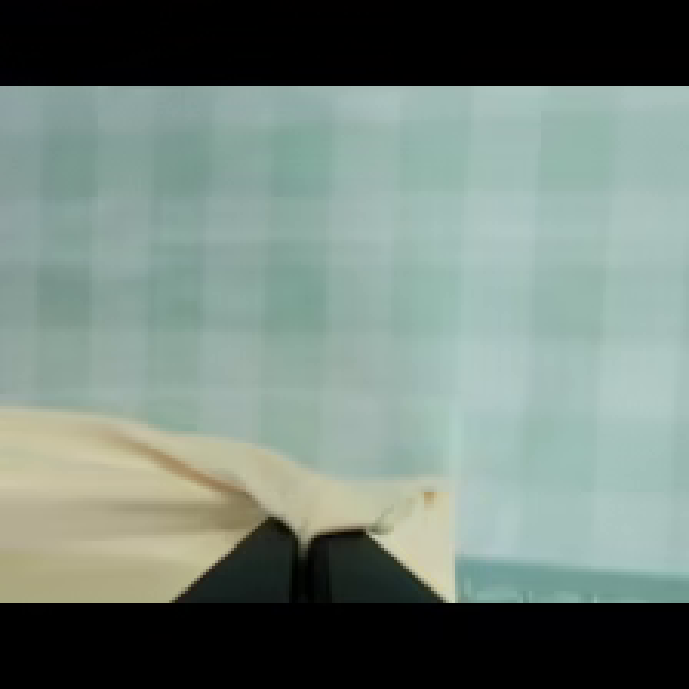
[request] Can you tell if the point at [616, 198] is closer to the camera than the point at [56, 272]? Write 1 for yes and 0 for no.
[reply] 1
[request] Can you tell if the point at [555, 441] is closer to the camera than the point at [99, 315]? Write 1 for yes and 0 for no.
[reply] 1
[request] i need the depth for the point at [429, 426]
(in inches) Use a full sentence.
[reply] Seen from the camera, the point at [429, 426] lies at a depth of 16.7 inches.
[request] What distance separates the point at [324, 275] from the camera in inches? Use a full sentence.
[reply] Looking through the camera, the point at [324, 275] is about 17.4 inches away.
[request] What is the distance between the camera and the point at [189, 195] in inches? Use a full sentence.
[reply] The camera sees the point at [189, 195] at a depth of 18.1 inches.
